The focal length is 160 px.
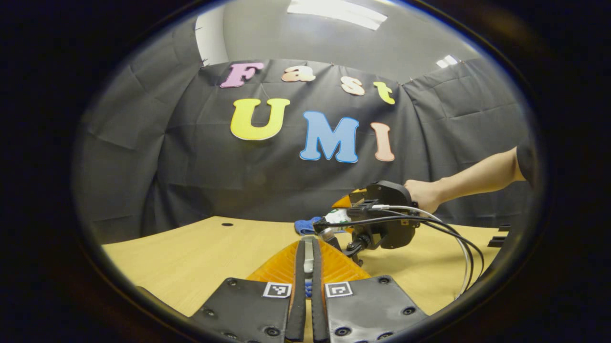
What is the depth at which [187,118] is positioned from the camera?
72.3cm

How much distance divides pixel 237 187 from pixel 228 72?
1.016 metres

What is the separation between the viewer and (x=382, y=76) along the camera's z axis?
1.047m

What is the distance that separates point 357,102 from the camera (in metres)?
0.920

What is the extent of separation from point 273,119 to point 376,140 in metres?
0.658

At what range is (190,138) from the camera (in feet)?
2.381

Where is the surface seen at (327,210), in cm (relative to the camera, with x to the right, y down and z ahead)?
(10.0, 22.2, 83.5)

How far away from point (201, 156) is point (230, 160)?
204 mm

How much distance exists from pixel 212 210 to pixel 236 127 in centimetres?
56.5

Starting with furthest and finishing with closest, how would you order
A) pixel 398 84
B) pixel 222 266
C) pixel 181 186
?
pixel 398 84 > pixel 181 186 > pixel 222 266

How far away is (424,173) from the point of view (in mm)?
815

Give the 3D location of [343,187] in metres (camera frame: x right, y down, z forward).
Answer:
(0.194, 0.082, 0.858)

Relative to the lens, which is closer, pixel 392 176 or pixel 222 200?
pixel 222 200

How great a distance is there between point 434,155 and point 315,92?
925 millimetres

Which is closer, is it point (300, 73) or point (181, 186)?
point (181, 186)

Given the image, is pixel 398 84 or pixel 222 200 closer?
pixel 222 200

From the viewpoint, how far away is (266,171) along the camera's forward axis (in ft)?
2.631

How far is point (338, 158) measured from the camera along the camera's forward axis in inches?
34.09

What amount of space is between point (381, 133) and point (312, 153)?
0.511 metres

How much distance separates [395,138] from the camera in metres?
0.939

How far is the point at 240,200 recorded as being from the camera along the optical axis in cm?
77.0

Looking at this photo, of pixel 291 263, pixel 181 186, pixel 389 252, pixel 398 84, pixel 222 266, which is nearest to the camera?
pixel 291 263

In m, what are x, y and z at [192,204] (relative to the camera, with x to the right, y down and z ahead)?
(-0.692, 0.194, 0.701)
